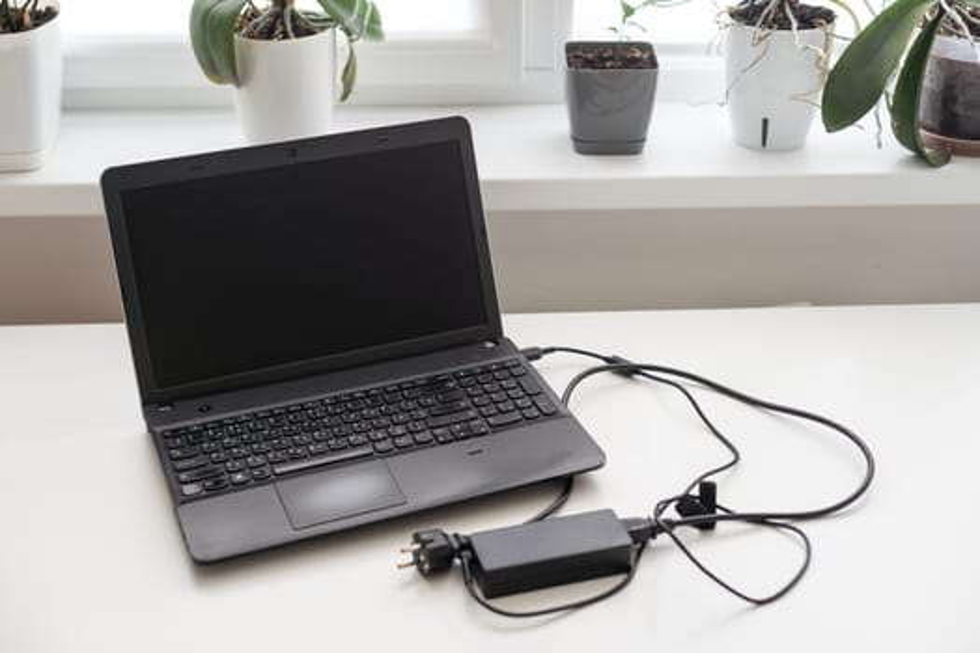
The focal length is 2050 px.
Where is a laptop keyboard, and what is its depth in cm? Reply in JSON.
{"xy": [353, 426], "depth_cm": 189.7}
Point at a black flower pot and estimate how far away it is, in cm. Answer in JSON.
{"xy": [609, 96], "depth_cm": 219.7}
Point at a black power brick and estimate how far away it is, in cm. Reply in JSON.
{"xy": [536, 551], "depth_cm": 173.0}
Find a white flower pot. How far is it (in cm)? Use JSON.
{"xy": [773, 84], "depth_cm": 222.7}
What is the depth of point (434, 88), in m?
2.38
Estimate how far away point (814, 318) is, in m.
2.15
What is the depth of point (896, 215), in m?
2.35
